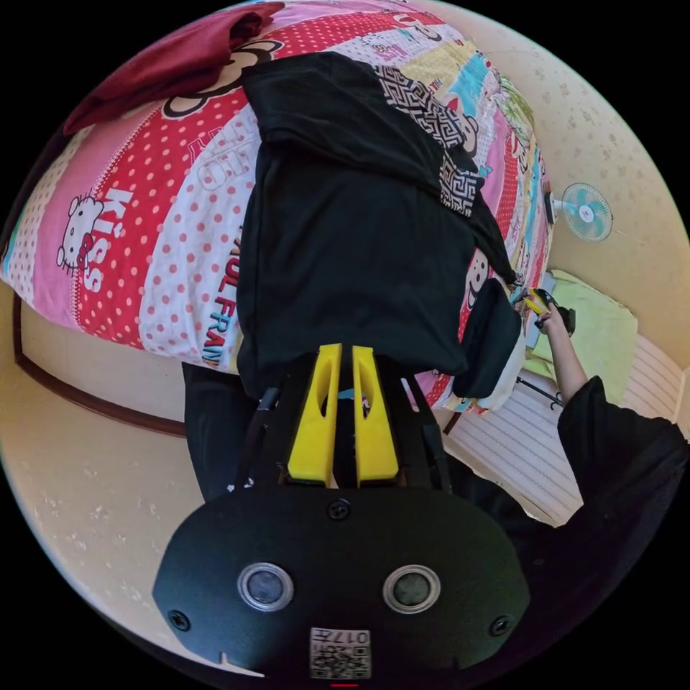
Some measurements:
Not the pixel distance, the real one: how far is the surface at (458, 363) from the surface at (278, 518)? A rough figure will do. About 45 centimetres
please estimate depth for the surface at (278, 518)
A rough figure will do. About 4 centimetres
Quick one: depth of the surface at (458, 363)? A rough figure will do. About 41 centimetres
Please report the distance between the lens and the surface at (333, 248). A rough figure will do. About 23 centimetres
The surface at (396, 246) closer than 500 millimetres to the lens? Yes
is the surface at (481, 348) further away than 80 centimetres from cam No
